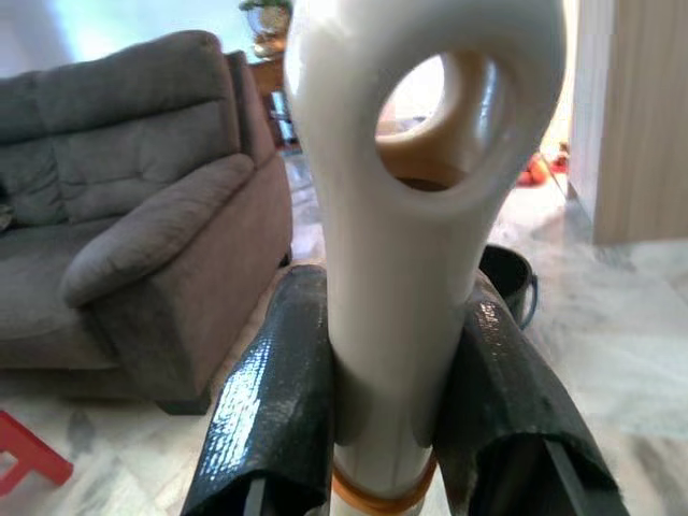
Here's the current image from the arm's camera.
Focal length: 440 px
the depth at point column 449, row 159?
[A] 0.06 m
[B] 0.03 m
[A] 0.06 m
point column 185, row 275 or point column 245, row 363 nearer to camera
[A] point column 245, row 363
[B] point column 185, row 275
[A] point column 245, row 363
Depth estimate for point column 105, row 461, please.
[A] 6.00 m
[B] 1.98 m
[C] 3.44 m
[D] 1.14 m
[D] 1.14 m
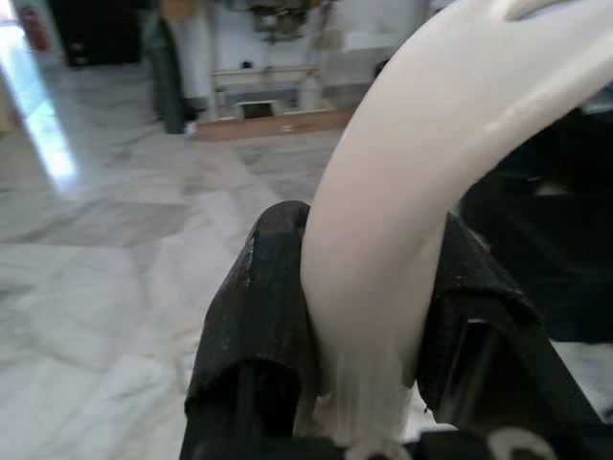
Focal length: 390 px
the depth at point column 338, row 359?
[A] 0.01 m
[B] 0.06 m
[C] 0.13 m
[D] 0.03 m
[B] 0.06 m
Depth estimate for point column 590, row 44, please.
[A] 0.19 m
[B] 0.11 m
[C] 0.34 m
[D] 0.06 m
[D] 0.06 m
